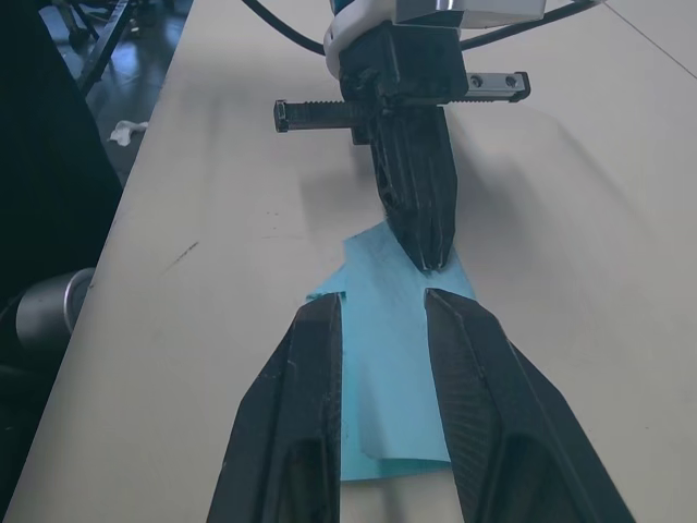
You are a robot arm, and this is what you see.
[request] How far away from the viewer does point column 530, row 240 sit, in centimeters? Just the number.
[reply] 21.1
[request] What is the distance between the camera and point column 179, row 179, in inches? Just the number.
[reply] 9.1
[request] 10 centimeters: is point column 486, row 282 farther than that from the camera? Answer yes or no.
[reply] yes
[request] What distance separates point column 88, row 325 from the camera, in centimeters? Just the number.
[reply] 18.0
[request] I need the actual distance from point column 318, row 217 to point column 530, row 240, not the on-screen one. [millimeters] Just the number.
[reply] 106
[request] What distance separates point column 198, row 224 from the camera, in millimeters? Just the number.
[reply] 210
